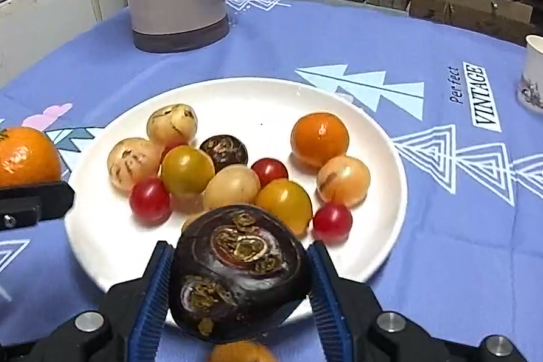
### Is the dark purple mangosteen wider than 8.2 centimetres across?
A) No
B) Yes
A)

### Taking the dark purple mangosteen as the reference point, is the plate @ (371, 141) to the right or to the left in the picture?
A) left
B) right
B)

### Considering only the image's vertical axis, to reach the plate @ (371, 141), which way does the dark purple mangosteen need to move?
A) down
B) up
B)

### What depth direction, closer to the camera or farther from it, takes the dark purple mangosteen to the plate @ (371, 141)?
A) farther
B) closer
A)

